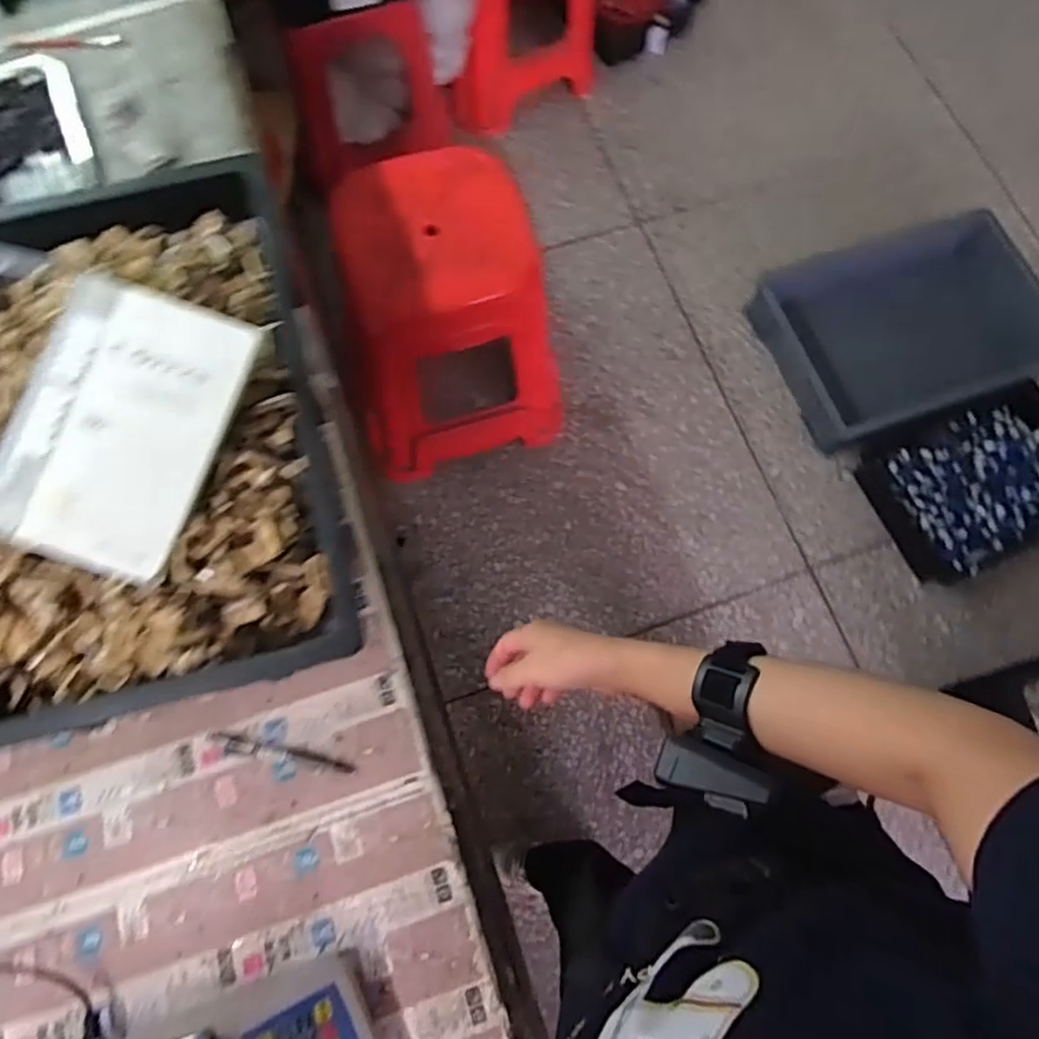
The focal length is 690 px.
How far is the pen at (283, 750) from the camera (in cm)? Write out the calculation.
Opposite edges: (210, 739), (355, 765)
True size across the line of sight ≈ 13.5 cm
Size in pixels = √((355 - 210)² + (765 - 739)²) = 147 px
Depth = focal length × true size / size in pixels = 690 × 13.5 / 147 = 63.4 cm
